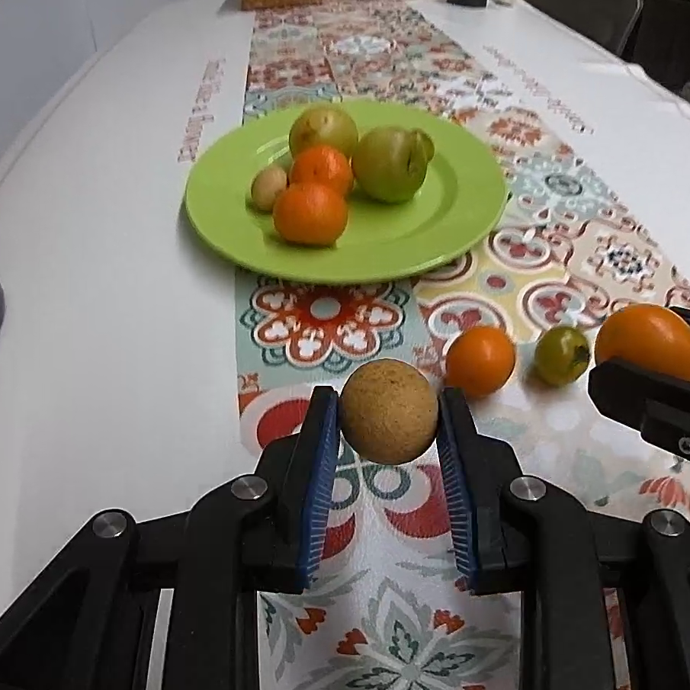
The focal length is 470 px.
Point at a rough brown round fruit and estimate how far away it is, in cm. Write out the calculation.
Position in the image: (386, 395)
Endpoints: (388, 359), (388, 464)
Apparent span = 464 - 359 = 105 px
True span ≈ 2.7 cm
Depth = focal length · true span / apparent span = 470 · 2.7 / 105 = 12.1 cm
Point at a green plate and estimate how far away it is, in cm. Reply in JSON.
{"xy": [454, 209], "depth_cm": 29.8}
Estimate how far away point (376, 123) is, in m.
0.375
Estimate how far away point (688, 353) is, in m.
0.122
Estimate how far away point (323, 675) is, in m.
0.126
